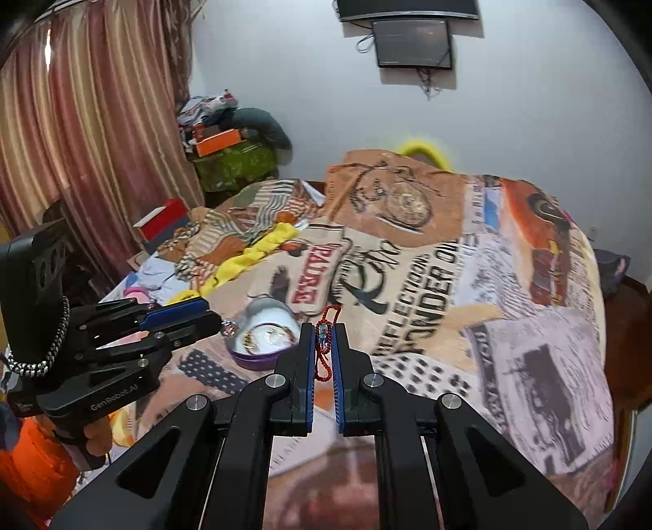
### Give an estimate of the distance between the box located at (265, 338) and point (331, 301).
11 cm

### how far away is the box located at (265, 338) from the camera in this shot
31 cm

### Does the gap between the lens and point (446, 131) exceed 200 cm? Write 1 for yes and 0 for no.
0

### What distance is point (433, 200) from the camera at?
62 cm

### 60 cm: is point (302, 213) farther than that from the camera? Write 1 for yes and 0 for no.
1

